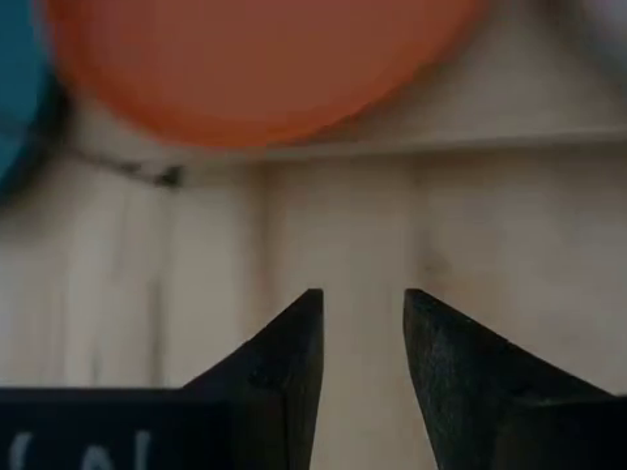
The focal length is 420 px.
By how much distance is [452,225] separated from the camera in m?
0.20

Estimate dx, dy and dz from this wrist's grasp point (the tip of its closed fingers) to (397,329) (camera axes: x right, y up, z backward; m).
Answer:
(0.025, -0.025, -0.090)

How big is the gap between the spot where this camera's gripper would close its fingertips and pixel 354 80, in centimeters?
9.3

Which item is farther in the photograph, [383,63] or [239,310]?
[239,310]

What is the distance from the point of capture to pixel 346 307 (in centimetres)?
20.7

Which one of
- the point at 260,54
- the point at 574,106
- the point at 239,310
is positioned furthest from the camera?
the point at 239,310

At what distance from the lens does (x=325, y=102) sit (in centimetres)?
15.9

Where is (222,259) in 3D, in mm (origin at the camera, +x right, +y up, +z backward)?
(-48, -13, -229)

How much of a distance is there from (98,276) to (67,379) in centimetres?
6.1

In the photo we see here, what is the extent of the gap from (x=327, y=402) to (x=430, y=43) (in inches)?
6.40

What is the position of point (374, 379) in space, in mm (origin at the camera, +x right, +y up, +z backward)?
(29, -69, -199)

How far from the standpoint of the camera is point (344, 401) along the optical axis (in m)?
0.20

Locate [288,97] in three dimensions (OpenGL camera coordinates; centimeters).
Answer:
(-1.0, 5.5, -16.9)

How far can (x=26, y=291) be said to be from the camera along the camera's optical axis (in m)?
0.26

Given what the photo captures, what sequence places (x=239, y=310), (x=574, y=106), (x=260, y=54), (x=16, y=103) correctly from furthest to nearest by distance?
1. (x=16, y=103)
2. (x=239, y=310)
3. (x=260, y=54)
4. (x=574, y=106)

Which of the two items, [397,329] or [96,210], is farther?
[96,210]

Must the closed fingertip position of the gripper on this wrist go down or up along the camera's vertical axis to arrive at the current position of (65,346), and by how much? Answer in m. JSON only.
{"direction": "down", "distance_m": 0.045}

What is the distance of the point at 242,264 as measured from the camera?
0.23 meters

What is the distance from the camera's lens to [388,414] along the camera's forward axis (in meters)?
0.20

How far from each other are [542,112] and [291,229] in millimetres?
125

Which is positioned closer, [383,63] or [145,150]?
[383,63]

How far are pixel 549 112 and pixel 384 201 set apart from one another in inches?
3.19

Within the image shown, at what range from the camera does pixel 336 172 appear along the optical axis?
0.22m

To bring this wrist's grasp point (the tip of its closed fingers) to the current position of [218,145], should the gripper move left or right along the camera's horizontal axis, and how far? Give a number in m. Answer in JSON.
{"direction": "left", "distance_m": 0.050}

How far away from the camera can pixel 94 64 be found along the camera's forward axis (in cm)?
18.0

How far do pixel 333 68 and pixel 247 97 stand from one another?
37 mm

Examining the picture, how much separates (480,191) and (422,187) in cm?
2.7
